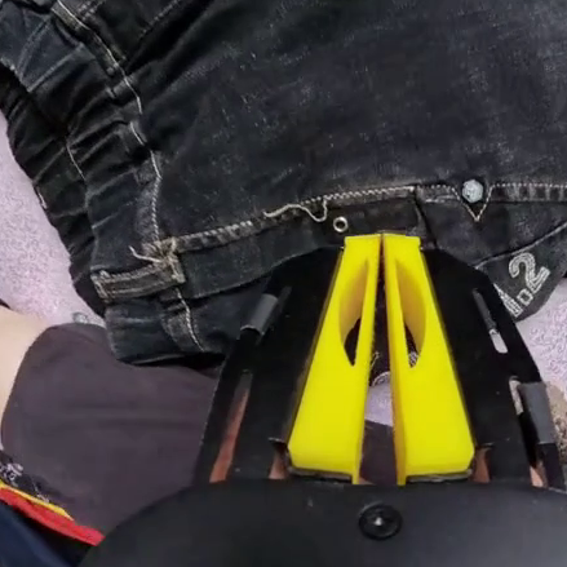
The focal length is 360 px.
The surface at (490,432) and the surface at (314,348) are 4.3 cm apart.
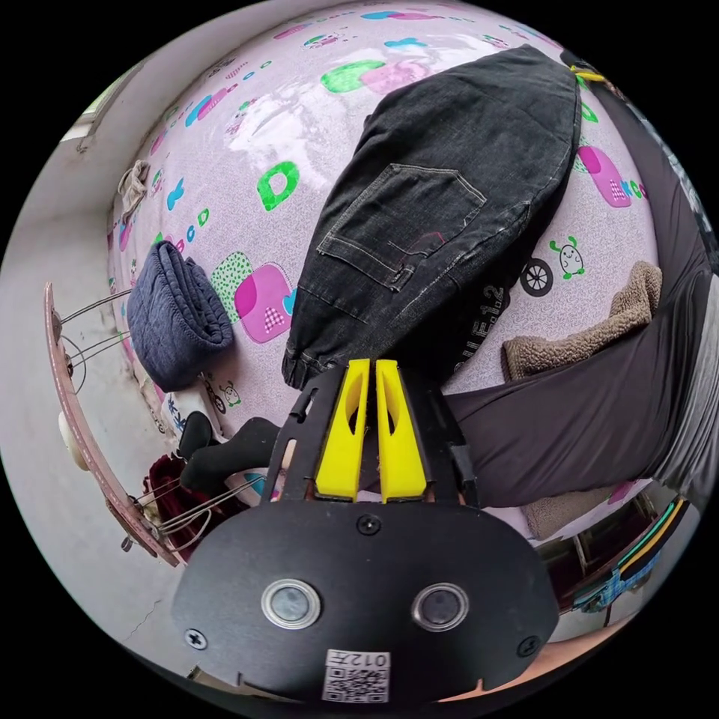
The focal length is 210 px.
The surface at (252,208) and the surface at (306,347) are 22.4 cm apart.
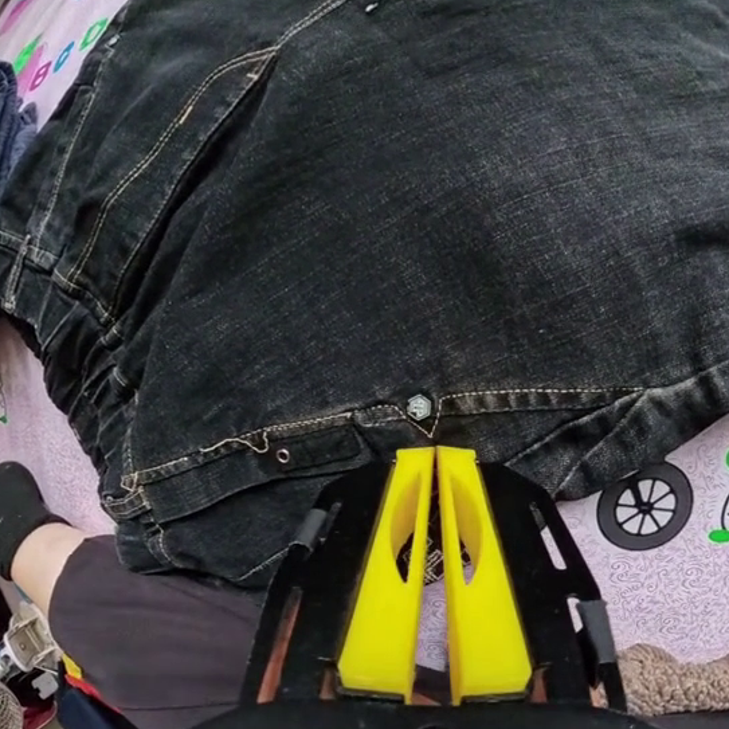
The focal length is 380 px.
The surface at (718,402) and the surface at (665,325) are 3.7 cm apart.
